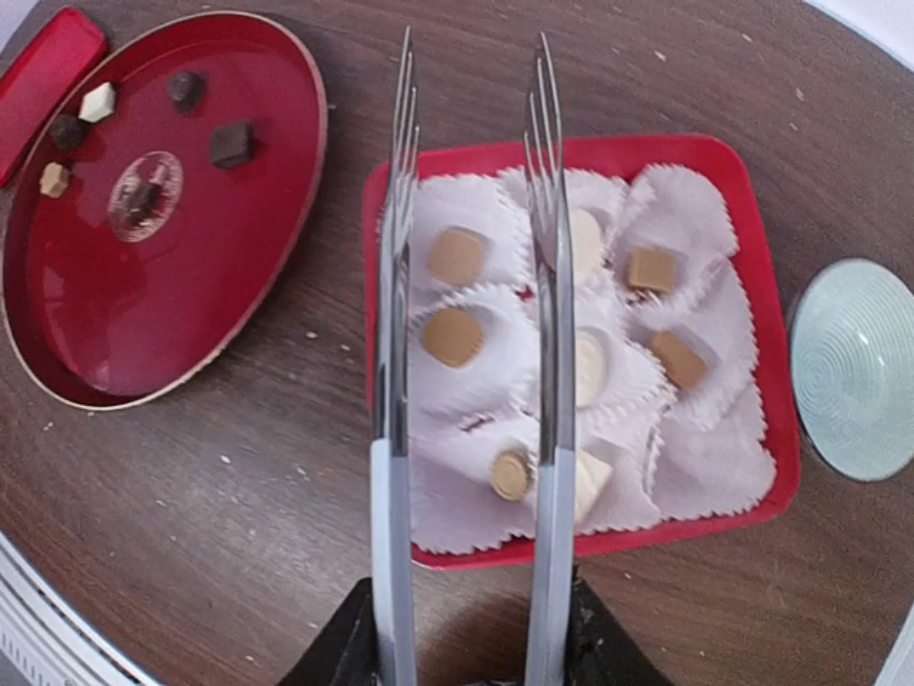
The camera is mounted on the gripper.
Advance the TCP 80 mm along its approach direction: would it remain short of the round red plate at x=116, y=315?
Yes.
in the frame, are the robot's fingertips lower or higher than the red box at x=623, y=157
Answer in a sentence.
In the frame, the robot's fingertips appear lower than the red box at x=623, y=157.
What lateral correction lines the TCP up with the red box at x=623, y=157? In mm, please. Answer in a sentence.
The lateral move that lines the hand up with the red box at x=623, y=157 is 79 mm right.
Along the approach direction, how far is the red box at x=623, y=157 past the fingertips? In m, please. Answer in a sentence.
Measured along the approach axis, the fingertips are short of the red box at x=623, y=157 by 0.183 m.
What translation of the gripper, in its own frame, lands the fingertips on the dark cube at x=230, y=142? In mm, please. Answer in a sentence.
The hand-frame displacement from the fingertips to the dark cube at x=230, y=142 is 148 mm left, 95 mm up and 226 mm forward.
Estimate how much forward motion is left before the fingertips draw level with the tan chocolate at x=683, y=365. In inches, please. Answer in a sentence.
Moving straight along its axis, the tool tip reaches the level of the tan chocolate at x=683, y=365 after 5.4 in.
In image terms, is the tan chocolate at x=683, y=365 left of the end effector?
No.
